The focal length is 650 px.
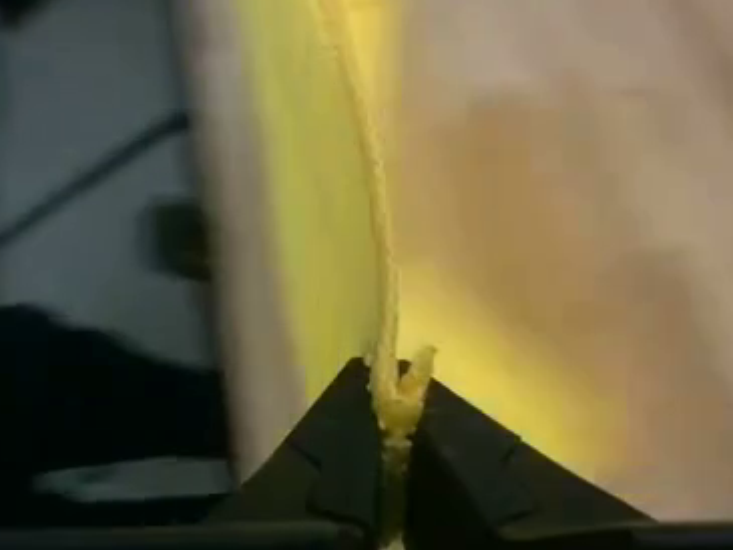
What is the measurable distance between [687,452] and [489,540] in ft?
0.891

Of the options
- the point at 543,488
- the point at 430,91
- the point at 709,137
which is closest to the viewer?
the point at 543,488

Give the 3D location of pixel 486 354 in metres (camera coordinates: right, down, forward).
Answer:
(0.064, 0.042, 0.355)

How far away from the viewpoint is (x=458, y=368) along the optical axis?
1.185 ft

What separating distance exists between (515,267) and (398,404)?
282 millimetres

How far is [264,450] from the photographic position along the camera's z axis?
0.411 meters

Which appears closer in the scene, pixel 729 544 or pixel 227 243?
pixel 729 544

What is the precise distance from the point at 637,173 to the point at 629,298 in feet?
0.215

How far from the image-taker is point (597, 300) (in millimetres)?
333

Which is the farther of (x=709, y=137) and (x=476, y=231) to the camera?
(x=476, y=231)

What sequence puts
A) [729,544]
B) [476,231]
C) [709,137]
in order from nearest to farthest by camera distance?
[729,544], [709,137], [476,231]

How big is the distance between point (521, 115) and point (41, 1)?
625 millimetres

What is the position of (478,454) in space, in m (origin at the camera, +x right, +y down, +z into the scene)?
(0.012, 0.020, 0.073)

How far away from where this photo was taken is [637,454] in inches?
12.00

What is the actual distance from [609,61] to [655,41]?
24 mm

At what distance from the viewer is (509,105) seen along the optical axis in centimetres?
39.0

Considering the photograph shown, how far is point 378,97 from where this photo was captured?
442 millimetres

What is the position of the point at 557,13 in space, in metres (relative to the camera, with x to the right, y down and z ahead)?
(0.112, -0.155, 0.390)

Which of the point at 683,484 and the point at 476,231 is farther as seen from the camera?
the point at 476,231

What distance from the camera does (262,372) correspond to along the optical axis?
429mm

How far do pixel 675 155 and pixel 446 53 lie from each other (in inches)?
6.33

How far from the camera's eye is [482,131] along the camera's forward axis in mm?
394

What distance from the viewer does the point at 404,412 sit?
0.088 m
